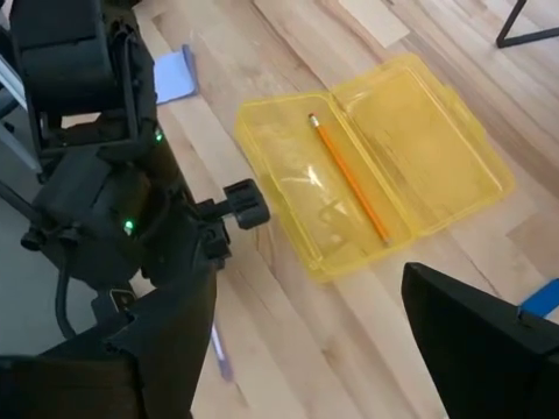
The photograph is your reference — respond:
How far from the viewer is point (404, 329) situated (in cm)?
39.0

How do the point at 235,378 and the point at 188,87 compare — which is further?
the point at 188,87

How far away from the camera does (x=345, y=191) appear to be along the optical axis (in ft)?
1.453

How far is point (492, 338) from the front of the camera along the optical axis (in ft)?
0.228

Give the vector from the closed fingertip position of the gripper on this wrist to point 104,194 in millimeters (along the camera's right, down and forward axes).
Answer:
(-116, -28, 118)

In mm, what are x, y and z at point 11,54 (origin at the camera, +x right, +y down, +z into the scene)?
(-392, -227, 547)

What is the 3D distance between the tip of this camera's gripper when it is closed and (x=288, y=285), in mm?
318

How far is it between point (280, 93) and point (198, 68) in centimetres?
12.8

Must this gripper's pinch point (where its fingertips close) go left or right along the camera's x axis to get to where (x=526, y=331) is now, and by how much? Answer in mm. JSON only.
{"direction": "right", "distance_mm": 34}

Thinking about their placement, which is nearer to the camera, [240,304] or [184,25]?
[240,304]

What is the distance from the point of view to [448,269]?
1.315ft

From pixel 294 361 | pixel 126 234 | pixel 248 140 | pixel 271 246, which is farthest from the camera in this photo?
pixel 248 140

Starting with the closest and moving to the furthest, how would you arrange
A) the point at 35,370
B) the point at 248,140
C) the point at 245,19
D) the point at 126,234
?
1. the point at 35,370
2. the point at 126,234
3. the point at 248,140
4. the point at 245,19

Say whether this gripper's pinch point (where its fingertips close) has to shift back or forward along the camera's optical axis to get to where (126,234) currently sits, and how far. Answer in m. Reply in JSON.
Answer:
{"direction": "forward", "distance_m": 0.126}

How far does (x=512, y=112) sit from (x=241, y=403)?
44.7 centimetres

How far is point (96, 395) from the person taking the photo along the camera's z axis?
0.047m

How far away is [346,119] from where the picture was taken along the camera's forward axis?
0.471 m

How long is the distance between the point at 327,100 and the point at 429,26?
0.554ft

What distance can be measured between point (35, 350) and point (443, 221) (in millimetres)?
1482

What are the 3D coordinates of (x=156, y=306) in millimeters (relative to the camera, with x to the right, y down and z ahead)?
(-24, 19, 75)

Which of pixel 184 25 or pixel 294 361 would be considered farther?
pixel 184 25

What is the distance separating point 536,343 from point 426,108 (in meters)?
0.444

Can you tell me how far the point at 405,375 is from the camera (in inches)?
14.85

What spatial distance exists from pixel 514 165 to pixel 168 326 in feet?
1.500

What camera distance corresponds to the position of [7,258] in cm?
147.5

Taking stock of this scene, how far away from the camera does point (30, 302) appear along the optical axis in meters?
1.398

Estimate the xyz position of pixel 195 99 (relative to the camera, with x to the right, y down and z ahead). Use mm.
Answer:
(-115, -150, 515)
